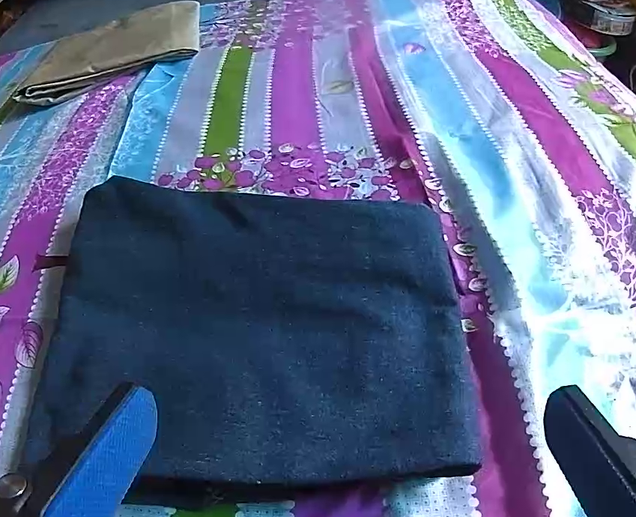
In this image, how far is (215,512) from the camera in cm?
26.0

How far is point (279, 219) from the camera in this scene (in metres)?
0.368

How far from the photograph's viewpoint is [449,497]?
0.257 metres

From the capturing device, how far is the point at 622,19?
104.6cm

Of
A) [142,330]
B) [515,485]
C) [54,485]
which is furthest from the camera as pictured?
[142,330]

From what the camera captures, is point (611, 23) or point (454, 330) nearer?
point (454, 330)

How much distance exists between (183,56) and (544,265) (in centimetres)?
62.7

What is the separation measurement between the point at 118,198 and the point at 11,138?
386 mm

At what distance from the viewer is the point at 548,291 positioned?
0.354 metres

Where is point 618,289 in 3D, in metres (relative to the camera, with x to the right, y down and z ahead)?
(0.264, 0.028, 0.344)

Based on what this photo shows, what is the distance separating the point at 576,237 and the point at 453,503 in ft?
0.895

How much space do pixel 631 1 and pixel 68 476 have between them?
168.1cm

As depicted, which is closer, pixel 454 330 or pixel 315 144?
pixel 454 330

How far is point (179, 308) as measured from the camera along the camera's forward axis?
34.5 centimetres

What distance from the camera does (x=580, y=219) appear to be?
1.312 ft

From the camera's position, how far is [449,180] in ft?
1.451

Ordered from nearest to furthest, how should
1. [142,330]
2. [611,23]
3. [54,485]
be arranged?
[54,485]
[142,330]
[611,23]

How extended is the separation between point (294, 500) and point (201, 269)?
0.621 ft

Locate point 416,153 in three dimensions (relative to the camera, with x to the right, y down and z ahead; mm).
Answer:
(104, -112, 477)

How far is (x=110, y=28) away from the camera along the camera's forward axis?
0.774m

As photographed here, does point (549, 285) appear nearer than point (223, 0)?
Yes

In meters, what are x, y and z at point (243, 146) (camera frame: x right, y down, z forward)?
(-0.087, -0.130, 0.521)

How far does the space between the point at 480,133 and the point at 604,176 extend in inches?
6.06
